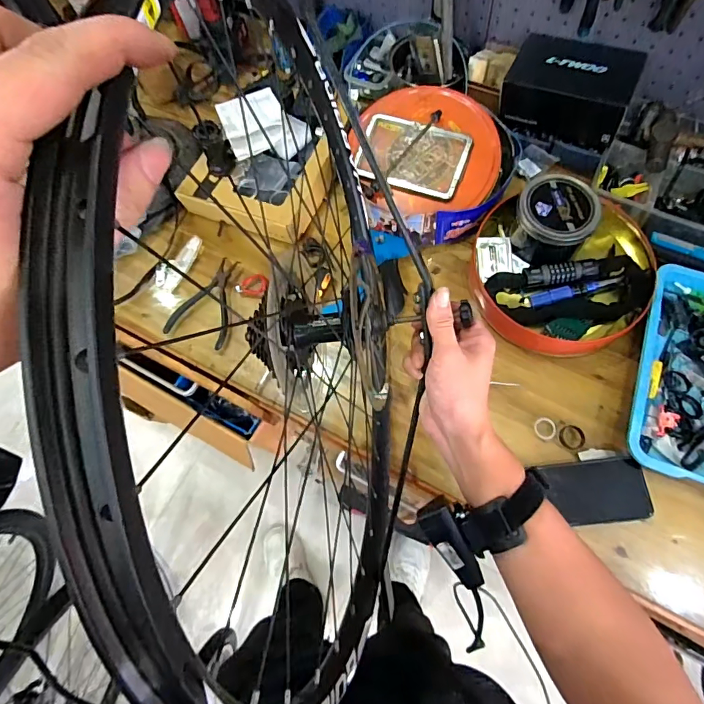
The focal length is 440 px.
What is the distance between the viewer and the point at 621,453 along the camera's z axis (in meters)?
0.63

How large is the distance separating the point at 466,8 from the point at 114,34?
0.86 metres

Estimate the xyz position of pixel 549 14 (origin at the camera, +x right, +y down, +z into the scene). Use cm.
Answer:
(34.6, -59.1, 68.7)

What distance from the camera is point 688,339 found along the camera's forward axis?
64.0 cm

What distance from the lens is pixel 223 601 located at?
1.41 metres

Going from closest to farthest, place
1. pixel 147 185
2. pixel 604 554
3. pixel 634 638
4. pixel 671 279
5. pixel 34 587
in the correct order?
pixel 147 185, pixel 634 638, pixel 604 554, pixel 671 279, pixel 34 587

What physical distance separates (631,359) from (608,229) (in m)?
0.23

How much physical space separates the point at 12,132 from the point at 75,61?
3.0 cm

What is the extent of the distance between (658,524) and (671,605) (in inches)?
3.72

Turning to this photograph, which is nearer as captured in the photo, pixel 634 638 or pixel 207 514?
pixel 634 638

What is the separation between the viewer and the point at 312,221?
77.3cm

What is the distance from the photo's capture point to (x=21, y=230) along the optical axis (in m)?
0.15

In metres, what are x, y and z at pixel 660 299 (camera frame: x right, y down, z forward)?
(0.481, -0.084, 0.644)

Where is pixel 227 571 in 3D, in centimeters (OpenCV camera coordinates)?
(-35.3, 62.7, 142.4)

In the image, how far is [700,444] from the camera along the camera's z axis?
0.60 metres

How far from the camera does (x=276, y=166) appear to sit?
2.626 feet

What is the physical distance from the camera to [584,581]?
32.8 centimetres

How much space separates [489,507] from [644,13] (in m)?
0.79

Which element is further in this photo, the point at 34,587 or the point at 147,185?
the point at 34,587

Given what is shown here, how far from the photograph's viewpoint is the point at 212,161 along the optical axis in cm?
79.1

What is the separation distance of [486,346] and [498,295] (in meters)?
0.37

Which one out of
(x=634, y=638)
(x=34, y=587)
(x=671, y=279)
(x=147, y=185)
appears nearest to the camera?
(x=147, y=185)

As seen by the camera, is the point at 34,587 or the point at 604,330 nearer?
the point at 604,330
